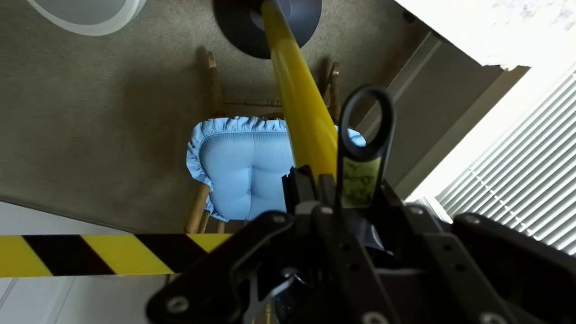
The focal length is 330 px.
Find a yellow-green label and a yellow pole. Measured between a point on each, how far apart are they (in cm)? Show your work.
Yellow-green label: at (358, 171), depth ≈ 14.1 cm
Yellow pole: at (311, 125), depth ≈ 40.1 cm
Gap across the image ≈ 5.0 cm
Depth gap = 40.1 − 14.1 = 26.0 cm
Total distance = √(gap across the image² + depth gap²) = √(5.0² + 26.0²) = 26.5 cm
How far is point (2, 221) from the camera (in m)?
1.308
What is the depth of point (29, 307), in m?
1.141
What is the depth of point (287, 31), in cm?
75.9
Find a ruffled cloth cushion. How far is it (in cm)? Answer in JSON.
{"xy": [239, 156], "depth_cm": 89.2}
